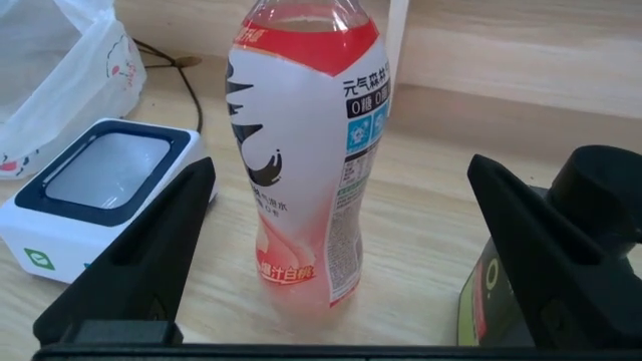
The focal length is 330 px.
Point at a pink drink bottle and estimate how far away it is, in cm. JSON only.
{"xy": [300, 150], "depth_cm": 11.5}
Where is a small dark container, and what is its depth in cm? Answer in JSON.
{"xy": [602, 191], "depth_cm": 11.0}
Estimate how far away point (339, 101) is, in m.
0.106
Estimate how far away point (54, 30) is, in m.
0.470
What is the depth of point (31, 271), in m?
0.230
